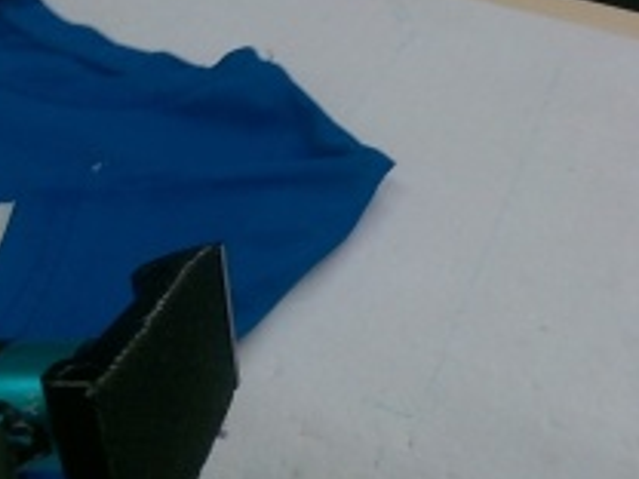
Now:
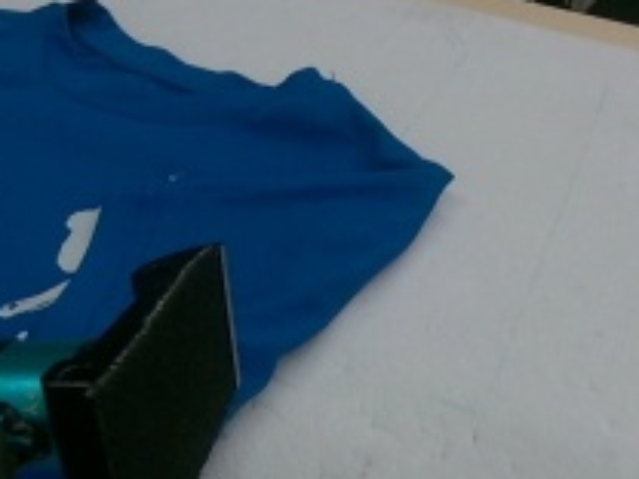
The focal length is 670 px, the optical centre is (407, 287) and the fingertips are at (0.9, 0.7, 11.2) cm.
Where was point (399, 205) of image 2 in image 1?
[336, 195]
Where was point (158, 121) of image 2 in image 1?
[81, 105]
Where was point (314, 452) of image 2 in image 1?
[239, 464]
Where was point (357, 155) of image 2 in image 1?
[295, 141]
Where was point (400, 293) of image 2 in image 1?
[336, 289]
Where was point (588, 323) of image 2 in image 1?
[532, 318]
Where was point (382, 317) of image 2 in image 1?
[316, 315]
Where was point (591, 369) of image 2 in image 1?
[534, 367]
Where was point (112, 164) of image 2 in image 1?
[28, 153]
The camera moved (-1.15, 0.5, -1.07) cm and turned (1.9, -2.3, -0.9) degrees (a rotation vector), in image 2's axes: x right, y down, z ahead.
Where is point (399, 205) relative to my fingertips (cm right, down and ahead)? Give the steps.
Same point in image 1: (336, 195)
Lens distortion: small
Without the rotation = (336, 195) rotated by (-1.9, 2.3, 0.9) degrees = (365, 217)
Disparity in x = 365 - 399 = -34 px
Pixels from centre = 365 - 407 = -42 px
Depth = (focal length * move right - pixels from centre * move ahead) / disparity = (670 * (-1.15) - (-42) * (-1.07)) / (-34) = (-770.5 - 44.94) / (-34) = -815.44 / (-34) = 24.0 cm
Right of the camera = (x - centre x) * depth / focal length = (399 - 407) * 24.0 / 670 = -0.3 cm
Down from the camera = (y - centre y) * depth / focal length = (205 - 287) * 24.0 / 670 = -2.9 cm
From the fingertips = (right, down, depth) - fingertips = (-0.3, -2.9, 24.0) - (0.9, 0.7, 11.2) = (-1.2, -3.6, 12.8) cm
If I closed now, would that point be between the fingertips? no
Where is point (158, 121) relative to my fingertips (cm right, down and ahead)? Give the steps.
Same point in image 1: (81, 105)
Lens distortion: small
Without the rotation = (81, 105) rotated by (-1.9, 2.3, 0.9) degrees = (119, 127)
Disparity in x = 119 - 158 = -39 px
Pixels from centre = 119 - 407 = -288 px
Depth = (focal length * move right - pixels from centre * move ahead) / disparity = (670 * (-1.15) - (-288) * (-1.07)) / (-39) = (-770.5 - 308.16) / (-39) = -1078.66 / (-39) = 27.7 cm
Right of the camera = (x - centre x) * depth / focal length = (158 - 407) * 27.7 / 670 = -10.3 cm
Down from the camera = (y - centre y) * depth / focal length = (121 - 287) * 27.7 / 670 = -6.9 cm
From the fingertips = (right, down, depth) - fingertips = (-10.3, -6.9, 27.7) - (0.9, 0.7, 11.2) = (-11.2, -7.6, 16.5) cm
If I closed now, would that point be between the fingertips? no
